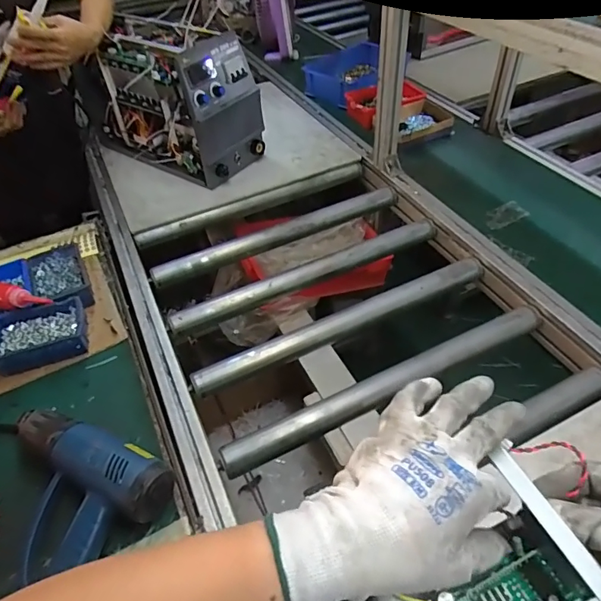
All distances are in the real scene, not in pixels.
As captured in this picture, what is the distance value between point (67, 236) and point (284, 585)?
3.277 feet

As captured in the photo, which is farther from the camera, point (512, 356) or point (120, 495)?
point (512, 356)

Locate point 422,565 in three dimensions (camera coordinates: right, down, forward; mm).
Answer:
(65, 142, 247)

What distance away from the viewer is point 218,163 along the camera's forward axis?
45.29 inches

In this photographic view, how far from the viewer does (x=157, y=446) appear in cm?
65.5

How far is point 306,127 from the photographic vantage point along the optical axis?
137.8 cm

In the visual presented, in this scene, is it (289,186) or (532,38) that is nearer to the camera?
(532,38)

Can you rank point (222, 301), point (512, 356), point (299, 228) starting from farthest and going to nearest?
1. point (512, 356)
2. point (299, 228)
3. point (222, 301)

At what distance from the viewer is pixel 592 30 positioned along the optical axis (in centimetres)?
62.6

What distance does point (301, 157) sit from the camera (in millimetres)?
1255

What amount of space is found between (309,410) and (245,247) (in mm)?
463

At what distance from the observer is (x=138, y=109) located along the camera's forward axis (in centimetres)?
126.7

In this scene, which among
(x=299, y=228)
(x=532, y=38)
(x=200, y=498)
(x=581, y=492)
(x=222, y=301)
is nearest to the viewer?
(x=581, y=492)

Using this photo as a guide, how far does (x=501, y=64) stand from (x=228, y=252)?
33.03 inches

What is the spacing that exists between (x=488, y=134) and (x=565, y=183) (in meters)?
0.293

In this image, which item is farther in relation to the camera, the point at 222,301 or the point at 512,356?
the point at 512,356

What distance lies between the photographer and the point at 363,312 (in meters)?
0.857

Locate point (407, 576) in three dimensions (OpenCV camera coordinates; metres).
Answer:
(0.057, 0.148, 0.247)

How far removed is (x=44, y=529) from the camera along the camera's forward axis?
0.564 m

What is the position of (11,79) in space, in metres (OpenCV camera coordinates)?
(-0.648, -0.495, 1.031)

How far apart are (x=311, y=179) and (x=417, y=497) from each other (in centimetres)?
101.9

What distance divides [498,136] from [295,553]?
127.9 centimetres

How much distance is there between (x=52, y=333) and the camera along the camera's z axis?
0.781 m
